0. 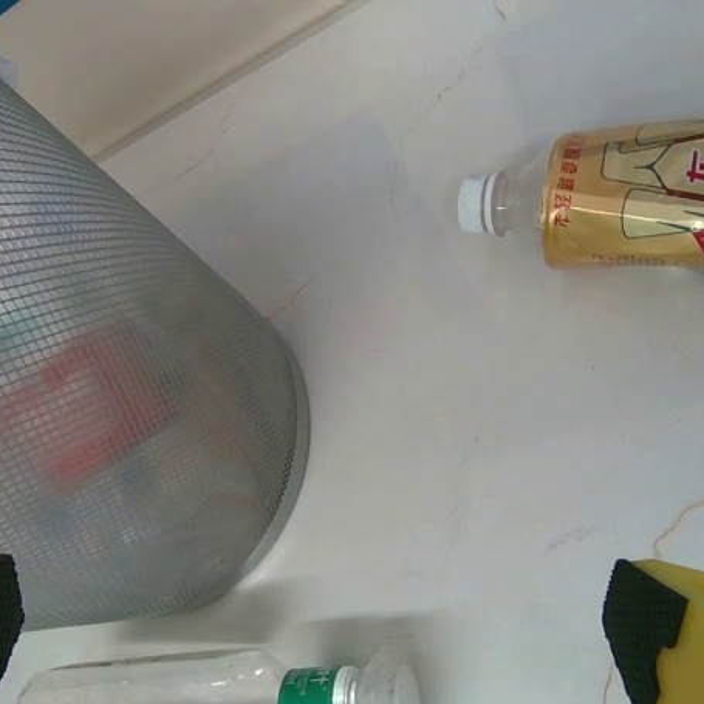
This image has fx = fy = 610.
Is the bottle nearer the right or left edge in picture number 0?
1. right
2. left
2

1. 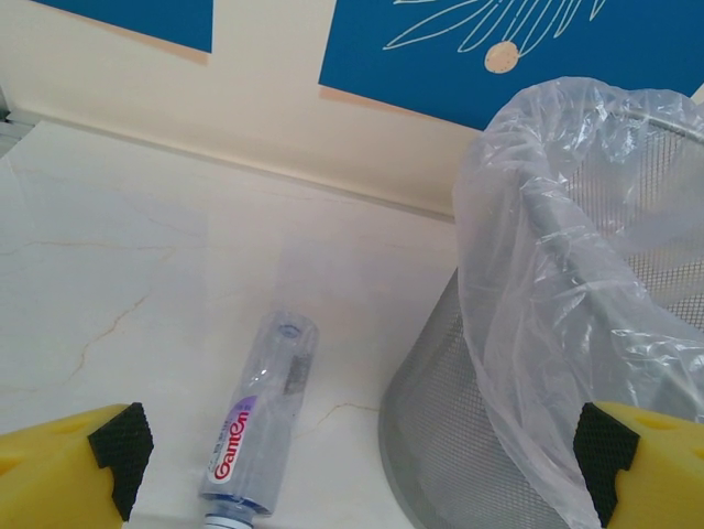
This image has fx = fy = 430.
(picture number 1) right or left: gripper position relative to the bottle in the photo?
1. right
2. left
1

